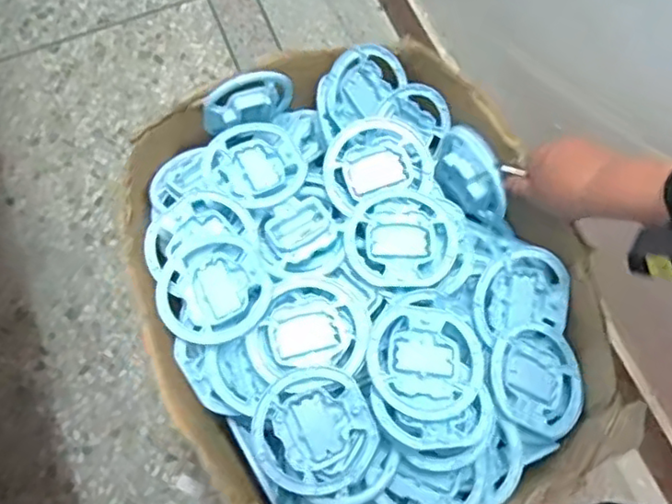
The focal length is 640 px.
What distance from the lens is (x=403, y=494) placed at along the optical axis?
554 mm

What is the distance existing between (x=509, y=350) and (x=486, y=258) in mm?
104

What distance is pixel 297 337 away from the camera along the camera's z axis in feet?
1.88

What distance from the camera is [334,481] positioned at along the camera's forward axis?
21.35 inches

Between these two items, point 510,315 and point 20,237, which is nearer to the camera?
point 510,315

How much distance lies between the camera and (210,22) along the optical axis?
4.011 feet

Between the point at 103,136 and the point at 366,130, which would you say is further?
the point at 103,136

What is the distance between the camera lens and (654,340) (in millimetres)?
748

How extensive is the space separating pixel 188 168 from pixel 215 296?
6.22 inches

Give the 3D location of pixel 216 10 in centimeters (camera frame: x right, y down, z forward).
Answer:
(-23.1, -46.8, 123.3)

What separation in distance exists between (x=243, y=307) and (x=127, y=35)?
851 millimetres

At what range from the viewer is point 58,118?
114.7cm

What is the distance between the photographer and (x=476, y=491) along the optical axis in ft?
1.82

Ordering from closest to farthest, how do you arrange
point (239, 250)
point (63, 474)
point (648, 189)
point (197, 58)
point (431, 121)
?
point (648, 189) < point (239, 250) < point (431, 121) < point (63, 474) < point (197, 58)

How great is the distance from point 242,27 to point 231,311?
31.92 inches

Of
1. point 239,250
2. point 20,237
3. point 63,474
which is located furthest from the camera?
point 20,237

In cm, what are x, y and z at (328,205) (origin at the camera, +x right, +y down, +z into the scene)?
(-0.8, -4.6, 62.9)

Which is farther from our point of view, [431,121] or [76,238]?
[76,238]

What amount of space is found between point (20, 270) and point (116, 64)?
42.5cm

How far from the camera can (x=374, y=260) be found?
0.60 metres

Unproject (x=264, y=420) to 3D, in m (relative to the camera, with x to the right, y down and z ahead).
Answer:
(-0.061, 0.143, 0.541)

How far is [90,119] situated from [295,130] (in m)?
0.63

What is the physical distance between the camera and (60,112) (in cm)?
115.2
